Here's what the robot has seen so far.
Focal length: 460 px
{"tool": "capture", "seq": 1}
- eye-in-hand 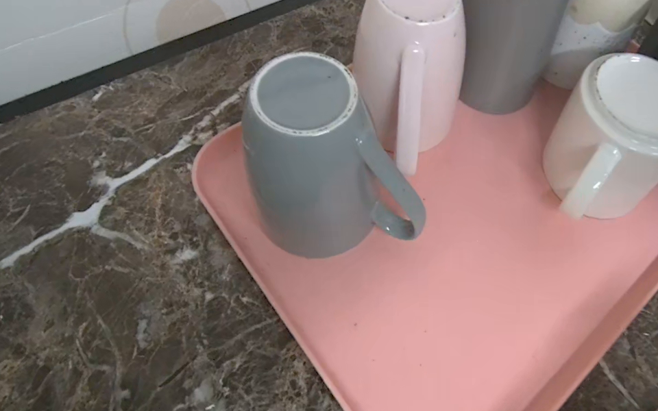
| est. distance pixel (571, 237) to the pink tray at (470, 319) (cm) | 10 |
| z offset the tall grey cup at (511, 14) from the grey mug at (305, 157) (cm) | 5 |
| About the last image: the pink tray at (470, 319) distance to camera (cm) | 28 |
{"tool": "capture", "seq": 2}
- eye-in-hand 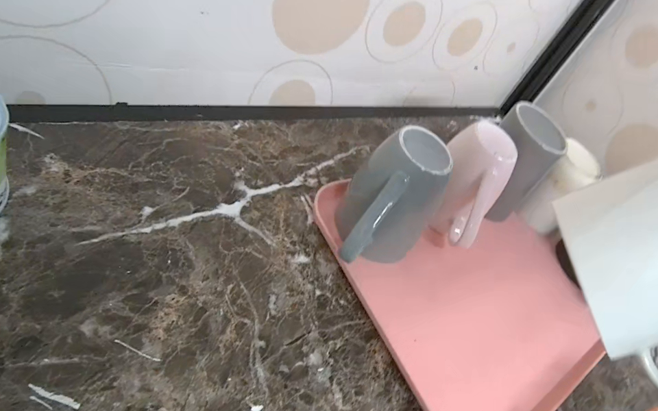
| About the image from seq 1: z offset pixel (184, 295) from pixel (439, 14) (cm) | 4 |
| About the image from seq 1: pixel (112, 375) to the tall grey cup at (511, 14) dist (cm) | 31 |
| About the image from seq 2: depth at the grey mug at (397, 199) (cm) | 37 |
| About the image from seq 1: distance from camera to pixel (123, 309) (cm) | 31 |
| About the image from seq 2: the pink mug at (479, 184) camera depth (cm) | 42 |
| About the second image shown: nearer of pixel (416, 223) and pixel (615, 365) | pixel (416, 223) |
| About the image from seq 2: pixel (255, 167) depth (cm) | 44 |
